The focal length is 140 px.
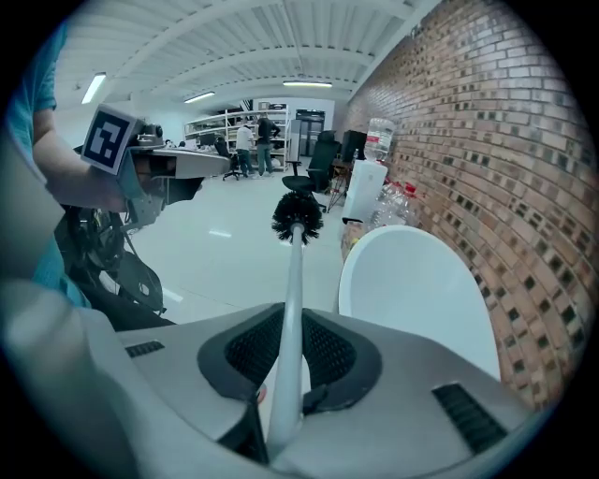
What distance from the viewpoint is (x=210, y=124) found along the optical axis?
4.05 meters

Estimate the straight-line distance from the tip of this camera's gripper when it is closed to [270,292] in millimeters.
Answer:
957

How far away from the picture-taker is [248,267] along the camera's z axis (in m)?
1.13

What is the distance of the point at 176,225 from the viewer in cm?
152.4

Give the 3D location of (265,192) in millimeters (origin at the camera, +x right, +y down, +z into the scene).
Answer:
(-623, -779, 2624)

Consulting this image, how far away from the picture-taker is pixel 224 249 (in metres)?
1.27

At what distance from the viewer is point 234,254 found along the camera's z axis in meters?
1.23

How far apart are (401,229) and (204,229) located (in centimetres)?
184.6

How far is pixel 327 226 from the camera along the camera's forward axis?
1.77 meters

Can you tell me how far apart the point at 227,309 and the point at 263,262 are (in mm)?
485

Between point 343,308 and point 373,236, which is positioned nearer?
point 343,308

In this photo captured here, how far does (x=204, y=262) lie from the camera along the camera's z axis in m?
1.11

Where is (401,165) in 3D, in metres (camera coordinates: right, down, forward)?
(0.971, -0.634, 1.075)

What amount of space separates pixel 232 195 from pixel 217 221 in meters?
0.96

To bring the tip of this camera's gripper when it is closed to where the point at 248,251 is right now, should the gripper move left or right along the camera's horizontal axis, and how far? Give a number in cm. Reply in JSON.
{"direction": "left", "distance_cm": 45.9}

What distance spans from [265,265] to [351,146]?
1.97 m

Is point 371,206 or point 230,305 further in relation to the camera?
point 371,206

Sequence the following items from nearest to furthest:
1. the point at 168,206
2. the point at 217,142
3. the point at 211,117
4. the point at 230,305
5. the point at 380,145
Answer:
the point at 230,305 → the point at 380,145 → the point at 168,206 → the point at 217,142 → the point at 211,117

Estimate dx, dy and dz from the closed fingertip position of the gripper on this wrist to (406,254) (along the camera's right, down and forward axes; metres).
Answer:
(0.464, 0.037, 0.396)

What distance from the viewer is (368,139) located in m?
1.17

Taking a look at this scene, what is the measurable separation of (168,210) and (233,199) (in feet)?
3.78

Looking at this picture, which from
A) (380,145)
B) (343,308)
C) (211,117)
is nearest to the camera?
(343,308)

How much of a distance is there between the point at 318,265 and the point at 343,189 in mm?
1784

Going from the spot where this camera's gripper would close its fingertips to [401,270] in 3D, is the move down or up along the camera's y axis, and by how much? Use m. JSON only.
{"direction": "down", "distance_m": 0.101}

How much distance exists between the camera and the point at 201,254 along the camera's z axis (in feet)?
3.87

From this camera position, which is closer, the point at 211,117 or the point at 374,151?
the point at 374,151

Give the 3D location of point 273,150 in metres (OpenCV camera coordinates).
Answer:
(-0.712, -2.460, 3.827)
